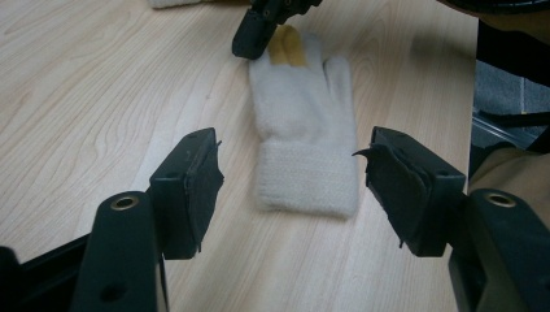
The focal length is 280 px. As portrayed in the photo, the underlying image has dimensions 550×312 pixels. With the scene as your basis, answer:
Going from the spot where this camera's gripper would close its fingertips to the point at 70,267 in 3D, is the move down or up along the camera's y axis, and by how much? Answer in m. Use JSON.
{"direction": "down", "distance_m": 0.019}

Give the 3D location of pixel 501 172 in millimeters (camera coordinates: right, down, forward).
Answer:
(230, 16, 284)

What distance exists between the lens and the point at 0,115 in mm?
207

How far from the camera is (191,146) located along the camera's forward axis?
0.095 metres

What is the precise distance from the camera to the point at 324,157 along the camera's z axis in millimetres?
213

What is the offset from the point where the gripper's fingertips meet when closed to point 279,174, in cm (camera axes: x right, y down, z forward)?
(-0.6, 0.6, 9.1)

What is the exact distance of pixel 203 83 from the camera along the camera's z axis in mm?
250

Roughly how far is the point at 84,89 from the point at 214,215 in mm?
152

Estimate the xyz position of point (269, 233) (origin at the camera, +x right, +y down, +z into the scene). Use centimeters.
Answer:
(-0.4, 5.4, 19.6)

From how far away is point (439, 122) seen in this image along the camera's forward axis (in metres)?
0.274

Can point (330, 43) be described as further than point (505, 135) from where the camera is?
No

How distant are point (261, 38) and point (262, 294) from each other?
0.201 meters

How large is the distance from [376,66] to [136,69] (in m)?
0.237

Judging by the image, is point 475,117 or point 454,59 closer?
point 454,59

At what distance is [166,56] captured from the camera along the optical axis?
25.9cm

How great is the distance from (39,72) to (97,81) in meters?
0.046

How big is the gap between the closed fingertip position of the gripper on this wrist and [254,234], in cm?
9.6

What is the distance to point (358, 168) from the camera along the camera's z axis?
22.7 cm

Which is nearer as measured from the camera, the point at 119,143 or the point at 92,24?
the point at 119,143

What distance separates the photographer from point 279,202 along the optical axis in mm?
201

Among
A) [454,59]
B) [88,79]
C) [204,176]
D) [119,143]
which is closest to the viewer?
[204,176]

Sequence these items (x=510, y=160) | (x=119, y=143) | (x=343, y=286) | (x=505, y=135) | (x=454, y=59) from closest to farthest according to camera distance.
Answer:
(x=343, y=286) → (x=119, y=143) → (x=510, y=160) → (x=454, y=59) → (x=505, y=135)

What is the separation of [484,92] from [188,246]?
1491 millimetres

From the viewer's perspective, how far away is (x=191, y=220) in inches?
3.13

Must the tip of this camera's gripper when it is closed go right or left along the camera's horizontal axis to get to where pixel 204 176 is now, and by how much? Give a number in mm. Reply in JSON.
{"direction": "left", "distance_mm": 32}

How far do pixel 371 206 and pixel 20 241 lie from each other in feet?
0.774

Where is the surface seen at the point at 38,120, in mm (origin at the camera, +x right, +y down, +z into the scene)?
(-178, -27, 209)
